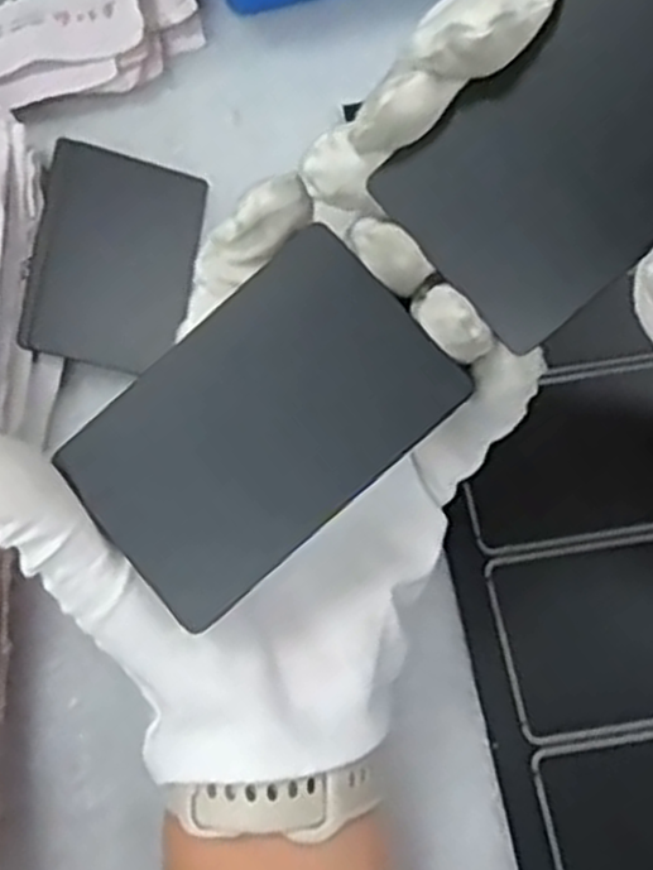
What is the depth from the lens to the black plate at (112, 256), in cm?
37.2
